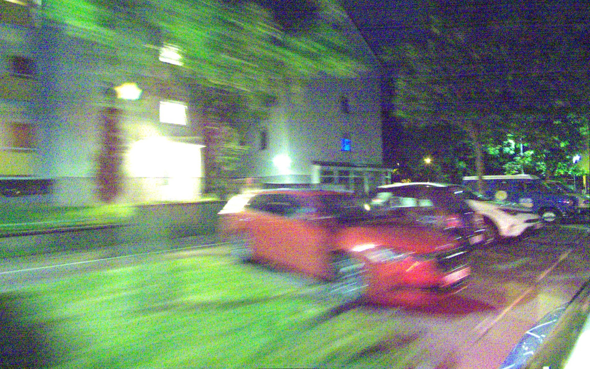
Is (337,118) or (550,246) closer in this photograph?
(550,246)

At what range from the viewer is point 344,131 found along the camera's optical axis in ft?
73.5

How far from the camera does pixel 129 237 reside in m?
8.62

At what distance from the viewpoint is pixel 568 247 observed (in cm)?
742

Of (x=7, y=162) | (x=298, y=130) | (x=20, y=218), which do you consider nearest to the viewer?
(x=20, y=218)

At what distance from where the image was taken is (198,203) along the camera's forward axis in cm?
997

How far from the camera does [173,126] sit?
14.2m

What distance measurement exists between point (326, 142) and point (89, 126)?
44.9 feet

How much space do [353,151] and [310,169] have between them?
4750 mm

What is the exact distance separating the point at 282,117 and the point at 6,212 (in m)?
13.7

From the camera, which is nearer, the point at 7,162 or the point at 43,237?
the point at 43,237

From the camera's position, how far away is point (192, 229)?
982 centimetres

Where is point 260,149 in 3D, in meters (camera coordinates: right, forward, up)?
(-2.12, 21.26, 2.09)

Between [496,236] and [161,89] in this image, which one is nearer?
[161,89]

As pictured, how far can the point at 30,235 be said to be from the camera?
7.24m

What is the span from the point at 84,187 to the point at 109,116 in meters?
2.92

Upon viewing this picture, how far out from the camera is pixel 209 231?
33.4 feet

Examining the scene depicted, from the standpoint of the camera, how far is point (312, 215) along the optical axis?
14.4ft

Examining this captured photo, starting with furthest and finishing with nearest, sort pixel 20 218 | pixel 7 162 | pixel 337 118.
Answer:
pixel 337 118, pixel 7 162, pixel 20 218

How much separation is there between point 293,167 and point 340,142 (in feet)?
16.4

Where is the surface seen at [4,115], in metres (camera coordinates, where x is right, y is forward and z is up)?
(-11.47, 12.22, 2.51)

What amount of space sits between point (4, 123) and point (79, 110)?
3.38m

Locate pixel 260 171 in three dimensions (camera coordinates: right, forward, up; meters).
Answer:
(-2.08, 20.83, 0.61)
